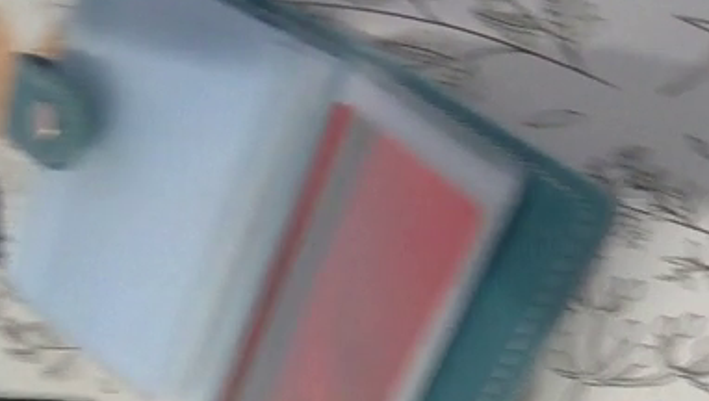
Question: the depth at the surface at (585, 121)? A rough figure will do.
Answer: About 15 centimetres from the camera.

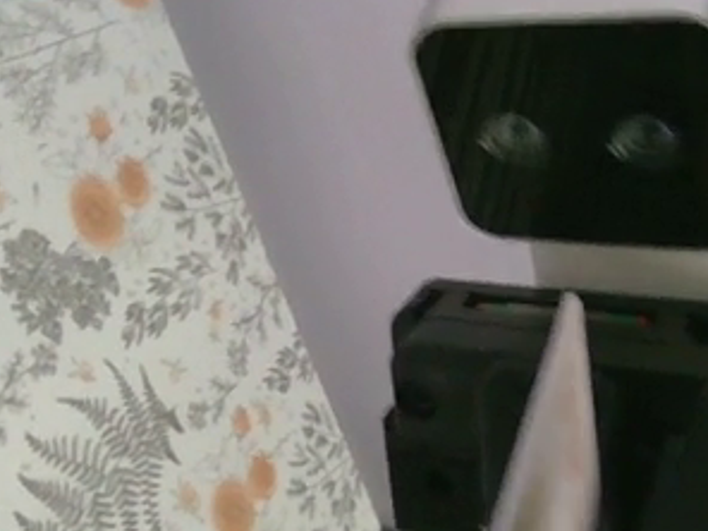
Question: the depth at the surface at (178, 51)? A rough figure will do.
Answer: About 68 centimetres from the camera.

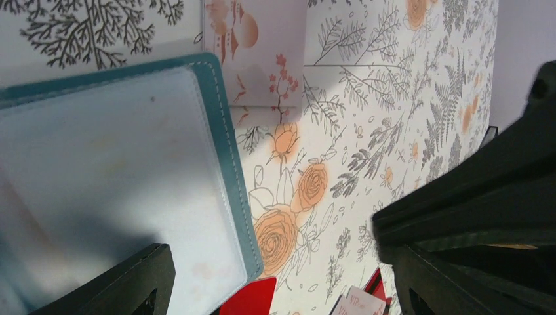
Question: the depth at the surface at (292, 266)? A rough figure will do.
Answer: About 17 centimetres from the camera.

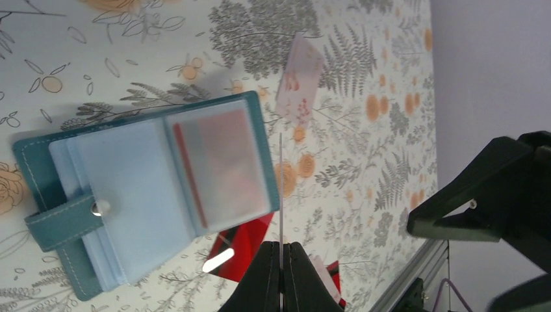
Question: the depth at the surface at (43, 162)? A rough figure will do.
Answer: About 16 centimetres from the camera.

